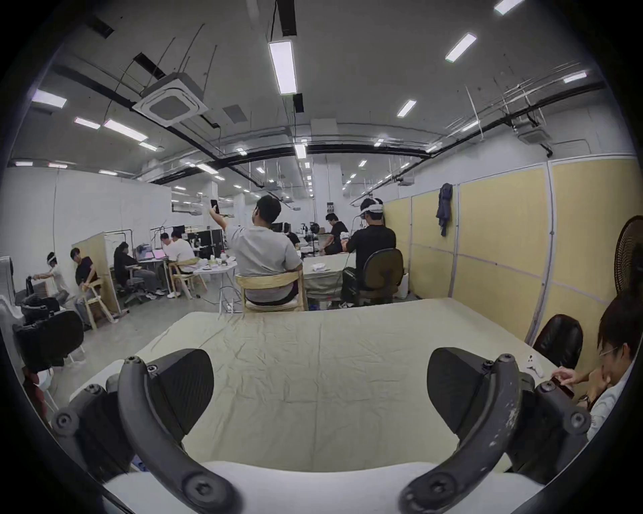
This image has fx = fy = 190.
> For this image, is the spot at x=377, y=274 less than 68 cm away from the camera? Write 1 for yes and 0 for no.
0
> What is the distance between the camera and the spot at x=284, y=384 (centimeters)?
I'd estimate 59 cm.
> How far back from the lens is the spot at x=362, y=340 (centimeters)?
It's roughly 86 cm from the lens.
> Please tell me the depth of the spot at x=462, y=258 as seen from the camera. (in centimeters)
Depth: 143 cm.
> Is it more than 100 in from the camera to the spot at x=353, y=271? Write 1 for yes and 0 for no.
0
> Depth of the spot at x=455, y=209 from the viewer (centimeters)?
About 149 cm.
